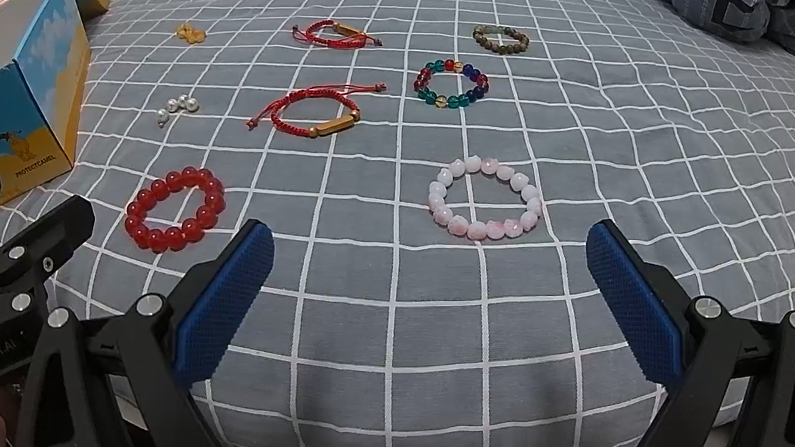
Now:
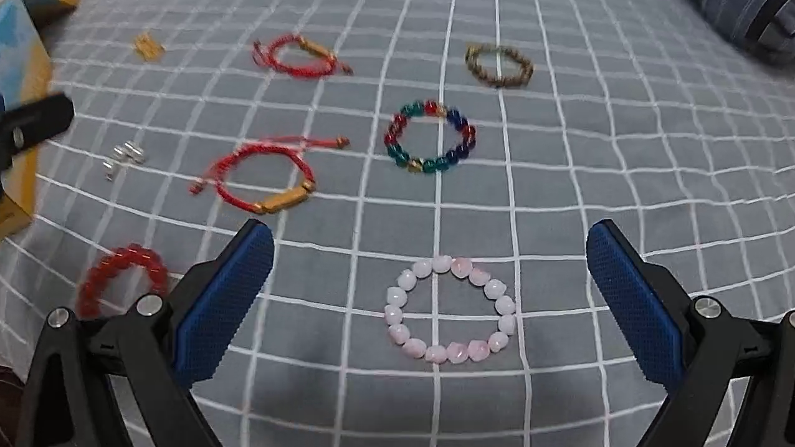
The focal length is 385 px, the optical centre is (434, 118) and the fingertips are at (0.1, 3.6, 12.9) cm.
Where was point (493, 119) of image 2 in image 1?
[501, 73]
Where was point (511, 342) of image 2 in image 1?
[540, 222]
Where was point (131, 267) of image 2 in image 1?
[182, 189]
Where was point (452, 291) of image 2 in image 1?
[483, 186]
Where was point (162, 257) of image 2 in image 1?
[218, 176]
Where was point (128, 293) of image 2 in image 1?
[179, 210]
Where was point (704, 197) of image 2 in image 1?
[685, 125]
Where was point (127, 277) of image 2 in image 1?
[178, 197]
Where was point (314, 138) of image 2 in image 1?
[356, 85]
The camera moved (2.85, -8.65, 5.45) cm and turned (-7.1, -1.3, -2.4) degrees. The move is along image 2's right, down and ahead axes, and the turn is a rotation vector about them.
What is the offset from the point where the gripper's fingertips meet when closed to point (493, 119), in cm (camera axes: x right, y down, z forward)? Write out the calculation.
In image 1: (501, 73)
Lens distortion: small
With the camera's turn undone = (501, 73) rotated by (7.1, 1.3, 2.4) degrees = (515, 27)
Shift in y = 27 - 119 = -92 px
Pixels from centre = 27 - 118 = -91 px
Depth = (focal length × move down - pixels from centre × move ahead) / shift = (385 × (-8.65) - (-91) × 5.45) / (-92) = (-3330.25 - (-495.95)) / (-92) = -2834.3 / (-92) = 30.8 cm
Right of the camera = (x - centre x) × depth / focal length = (493 - 434) × 30.8 / 385 = 4.7 cm
Down from the camera = (y - centre y) × depth / focal length = (119 - 118) × 30.8 / 385 = 0.1 cm
Offset = (right, down, depth) - fingertips = (4.7, 0.1, 30.8) - (0.1, 3.6, 12.9) = (4.6, -3.5, 17.9) cm
If I closed now, would that point be between the fingertips? no
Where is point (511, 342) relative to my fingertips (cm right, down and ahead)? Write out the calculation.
In image 1: (540, 222)
Lens distortion: too large to triangulate
Estimated depth ≈ 18.9 cm
Right of the camera ≈ 4.4 cm
Down from the camera ≈ 12.7 cm
Offset = (right, down, depth) - fingertips = (4.4, 12.7, 18.9) - (0.1, 3.6, 12.9) = (4.3, 9.1, 6.0) cm
If I closed now, would that point be between the fingertips? no
